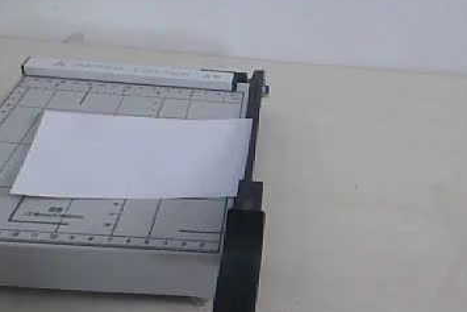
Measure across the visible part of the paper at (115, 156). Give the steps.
Real size: about 13.7 cm
Edges: (28, 153), (245, 161)
Size in pixels = sqrt((245 - 28)^2 + (161 - 153)^2) = 217 px
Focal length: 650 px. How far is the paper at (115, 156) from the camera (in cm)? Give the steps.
Depth = focal length * real size / size in pixels = 650 * 13.7 / 217 = 41.0 cm
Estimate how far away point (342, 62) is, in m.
0.665
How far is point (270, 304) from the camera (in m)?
0.378
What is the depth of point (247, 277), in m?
0.282
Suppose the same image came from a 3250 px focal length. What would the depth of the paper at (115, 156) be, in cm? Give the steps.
Depth = focal length * real size / size in pixels = 3250 * 13.7 / 217 = 205.2 cm
